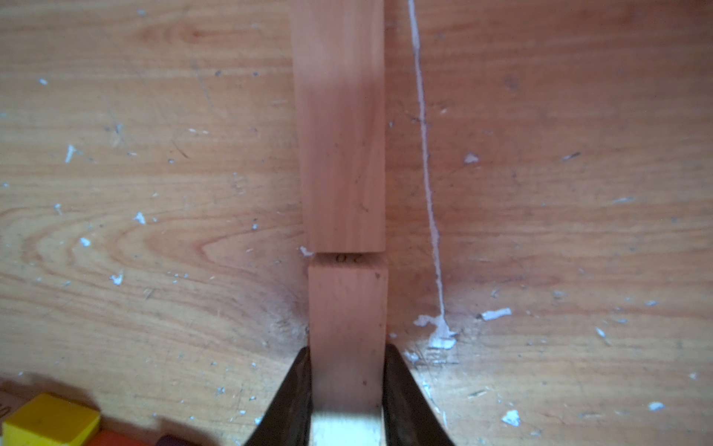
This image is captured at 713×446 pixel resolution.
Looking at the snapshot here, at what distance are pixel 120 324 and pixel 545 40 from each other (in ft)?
0.60

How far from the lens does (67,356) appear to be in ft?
0.37

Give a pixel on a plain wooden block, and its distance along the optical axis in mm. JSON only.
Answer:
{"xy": [348, 309], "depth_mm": 82}

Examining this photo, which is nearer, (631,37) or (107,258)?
(631,37)

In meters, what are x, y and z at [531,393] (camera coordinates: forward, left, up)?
(0.096, -0.070, -0.063)

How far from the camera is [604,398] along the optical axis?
0.307ft

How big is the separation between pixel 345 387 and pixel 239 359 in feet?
0.16

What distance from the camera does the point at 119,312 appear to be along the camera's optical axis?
0.343 feet

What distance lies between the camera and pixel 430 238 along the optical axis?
8.7cm

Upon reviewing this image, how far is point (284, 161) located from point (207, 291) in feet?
0.19

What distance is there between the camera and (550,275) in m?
0.09

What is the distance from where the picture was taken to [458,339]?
0.09 m

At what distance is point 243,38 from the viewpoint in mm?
79

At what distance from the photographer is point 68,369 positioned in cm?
11.3

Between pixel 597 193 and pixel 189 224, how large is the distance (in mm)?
140

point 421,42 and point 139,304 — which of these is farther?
point 139,304

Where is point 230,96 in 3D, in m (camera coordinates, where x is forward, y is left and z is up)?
(0.083, 0.039, 0.037)
